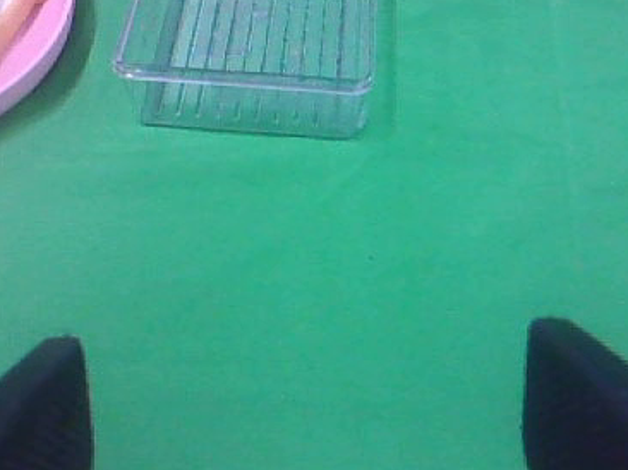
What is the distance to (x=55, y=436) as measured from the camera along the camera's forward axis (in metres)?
0.104

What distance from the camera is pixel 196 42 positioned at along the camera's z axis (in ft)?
1.614

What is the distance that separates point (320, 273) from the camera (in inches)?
16.09

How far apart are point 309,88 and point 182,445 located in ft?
0.583

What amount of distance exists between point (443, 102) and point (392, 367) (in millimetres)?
164

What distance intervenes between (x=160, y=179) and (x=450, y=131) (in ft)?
0.516

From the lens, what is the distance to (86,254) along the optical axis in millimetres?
409

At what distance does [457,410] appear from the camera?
0.374 meters

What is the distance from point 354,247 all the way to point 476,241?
0.197 feet

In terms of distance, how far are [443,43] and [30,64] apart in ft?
0.767

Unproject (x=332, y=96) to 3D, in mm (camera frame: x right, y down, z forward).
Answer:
(9, -70, 431)

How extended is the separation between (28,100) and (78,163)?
0.055 metres

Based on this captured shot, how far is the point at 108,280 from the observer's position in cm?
40.2

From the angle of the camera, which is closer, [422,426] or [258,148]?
[422,426]

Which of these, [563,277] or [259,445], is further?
[563,277]

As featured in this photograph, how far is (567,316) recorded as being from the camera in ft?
1.319

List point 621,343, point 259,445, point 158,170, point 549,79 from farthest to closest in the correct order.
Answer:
point 549,79 > point 158,170 > point 621,343 > point 259,445

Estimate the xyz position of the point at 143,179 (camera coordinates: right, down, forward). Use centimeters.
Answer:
(-8.7, -2.9, 43.6)

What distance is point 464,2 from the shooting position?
1.712 ft

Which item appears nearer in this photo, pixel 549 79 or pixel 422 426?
pixel 422 426

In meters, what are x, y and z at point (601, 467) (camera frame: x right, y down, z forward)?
(0.032, 0.026, 0.099)

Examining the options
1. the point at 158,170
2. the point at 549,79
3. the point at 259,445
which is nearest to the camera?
the point at 259,445

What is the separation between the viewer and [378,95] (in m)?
0.475
